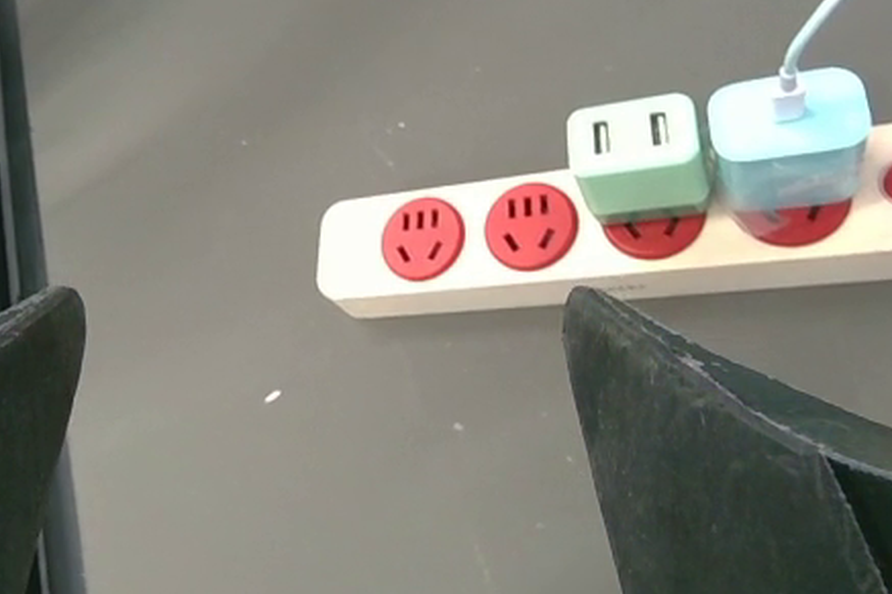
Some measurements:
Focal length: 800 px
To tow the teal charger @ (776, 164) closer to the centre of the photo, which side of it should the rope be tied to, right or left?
left
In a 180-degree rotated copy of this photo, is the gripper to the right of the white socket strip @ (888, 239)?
yes
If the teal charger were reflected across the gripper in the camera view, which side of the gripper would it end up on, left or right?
left
